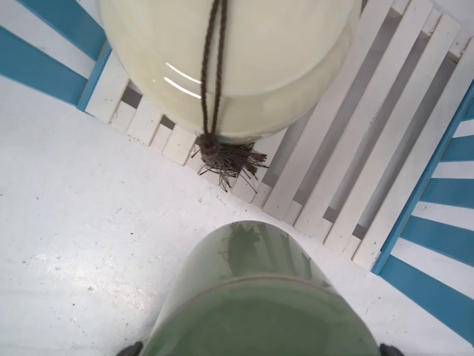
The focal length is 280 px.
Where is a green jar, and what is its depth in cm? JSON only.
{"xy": [310, 353], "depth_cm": 6.8}
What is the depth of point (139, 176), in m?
0.239
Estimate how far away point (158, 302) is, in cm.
25.3
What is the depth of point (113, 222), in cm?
24.1
